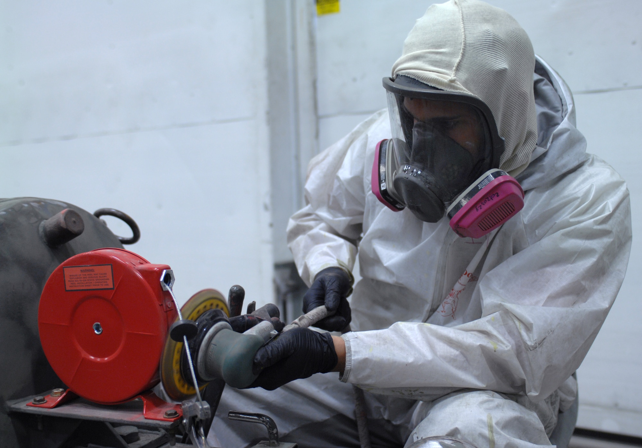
Prompt: 50 millimetres wide hole, the pink respirator cartridge at column 486, row 205 pass or not
Response: Nope.

Prompt: 400 millimetres wide hole, the respirator face shield pass or not
Response: Yep.

Prompt: 250 millimetres wide hole, the red metal reel housing pass or not
Response: Yep.

Prompt: What's the camera's distance to the respirator face shield in millimetres? A rough figure will do.
Response: 821 millimetres.

Prompt: Who is nearer to the camera, the pink respirator cartridge at column 486, row 205 or the red metal reel housing?
Response: The red metal reel housing.

Prompt: How long is the pink respirator cartridge at column 486, row 205 physically in millimetres? A rough figure will do.
Response: 113 millimetres.

